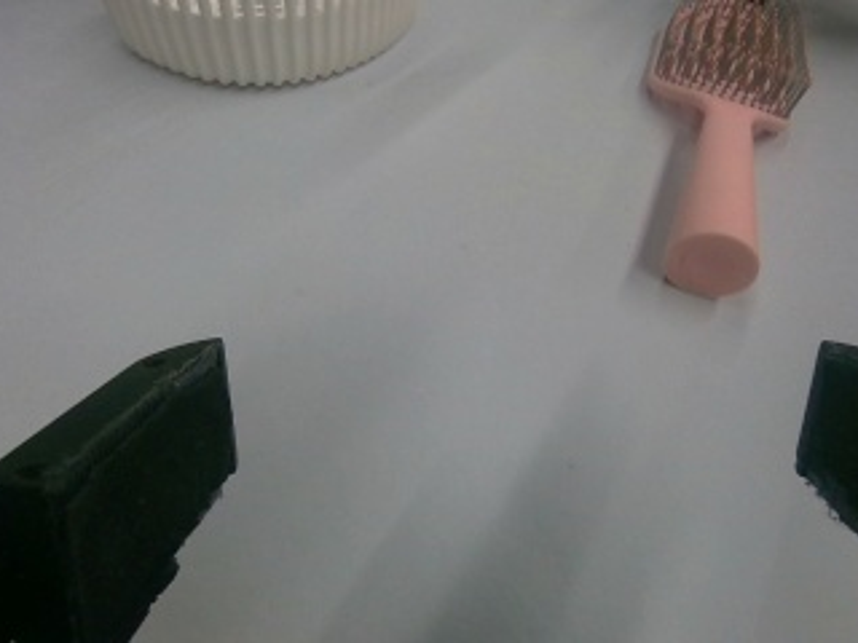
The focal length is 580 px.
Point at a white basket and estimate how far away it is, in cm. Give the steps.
Location: (223, 41)
Edges: (127, 42), (390, 42)
Size in the image = 390 - 127 = 263 px
Actual size ≈ 11.0 cm
Distance = focal length × actual size / size in the image = 580 × 11.0 / 263 = 24.3 cm
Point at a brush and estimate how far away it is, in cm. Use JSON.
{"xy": [733, 81], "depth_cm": 27.8}
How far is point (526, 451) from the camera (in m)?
0.167
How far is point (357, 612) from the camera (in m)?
0.136
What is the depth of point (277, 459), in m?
0.156
